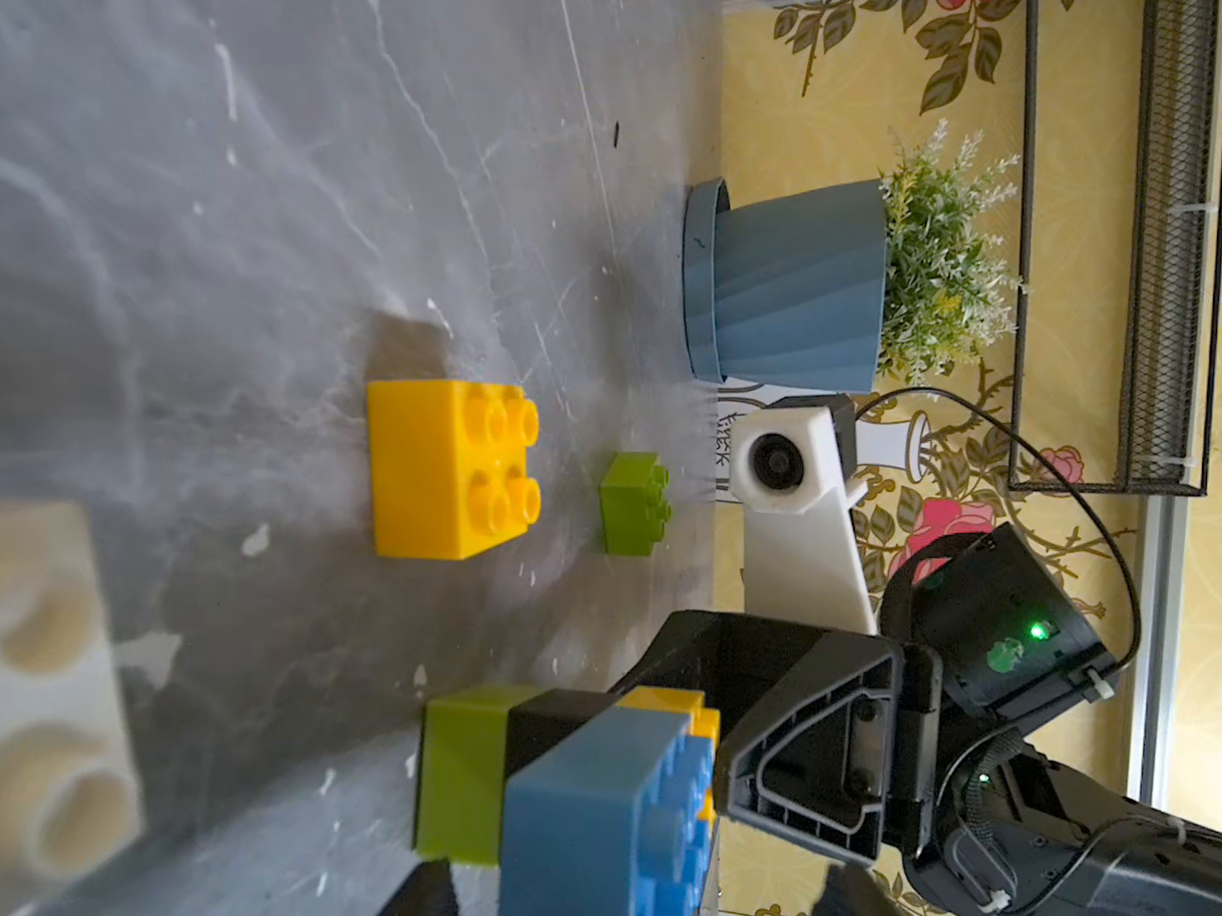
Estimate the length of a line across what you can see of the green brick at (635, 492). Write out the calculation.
Real size ~ 4.1 cm
Endpoints: (635, 452), (635, 555)
Size in the image = 555 - 452 = 103 px
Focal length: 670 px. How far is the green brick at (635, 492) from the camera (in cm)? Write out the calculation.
Depth = focal length * real size / size in the image = 670 * 4.1 / 103 = 26.7 cm
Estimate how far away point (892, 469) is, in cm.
67.2
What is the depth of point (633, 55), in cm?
31.0
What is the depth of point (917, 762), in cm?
20.0
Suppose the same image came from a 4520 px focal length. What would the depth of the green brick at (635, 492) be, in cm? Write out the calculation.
Depth = focal length * real size / size in the image = 4520 * 4.1 / 103 = 179.9 cm
